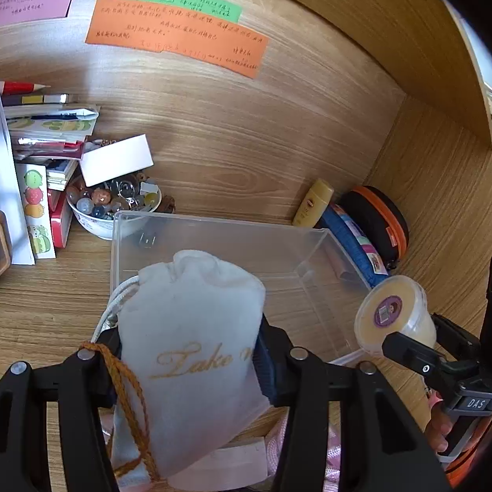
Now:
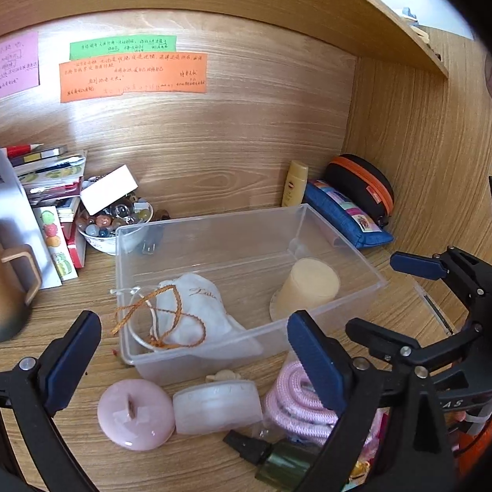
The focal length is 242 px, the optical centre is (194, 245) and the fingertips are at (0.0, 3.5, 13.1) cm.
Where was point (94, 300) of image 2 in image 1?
[71, 292]
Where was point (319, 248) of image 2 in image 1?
[326, 278]
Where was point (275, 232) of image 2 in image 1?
[287, 251]
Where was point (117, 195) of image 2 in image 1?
[126, 169]
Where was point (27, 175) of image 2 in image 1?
[20, 119]
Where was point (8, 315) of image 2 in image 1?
out of view
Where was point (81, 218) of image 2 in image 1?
[74, 186]
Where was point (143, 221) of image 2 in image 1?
[149, 208]
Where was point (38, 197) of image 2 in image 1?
[27, 150]
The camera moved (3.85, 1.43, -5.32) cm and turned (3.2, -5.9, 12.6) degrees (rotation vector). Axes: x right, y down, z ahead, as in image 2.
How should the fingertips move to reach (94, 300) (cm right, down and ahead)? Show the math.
Same point in image 1: (71, 292)
Lens distortion: too large to triangulate
Estimated depth ≈ 27.0 cm
Right of the camera ≈ -12.2 cm
Down from the camera ≈ 6.6 cm
Offset = (right, down, depth) - fingertips = (-12.2, 6.6, 27.0) - (0.0, 3.5, 13.1) = (-12.2, 3.1, 13.9) cm
Between the fingers? no
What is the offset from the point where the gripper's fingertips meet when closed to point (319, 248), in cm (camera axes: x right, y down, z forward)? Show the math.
Same point in image 1: (326, 278)
Lens distortion: too large to triangulate
Estimated depth ≈ 29.8 cm
Right of the camera ≈ 17.0 cm
Down from the camera ≈ 0.4 cm
Offset = (right, down, depth) - fingertips = (17.0, 0.4, 29.8) - (0.0, 3.5, 13.1) = (17.0, -3.1, 16.7) cm
Between the fingers? no
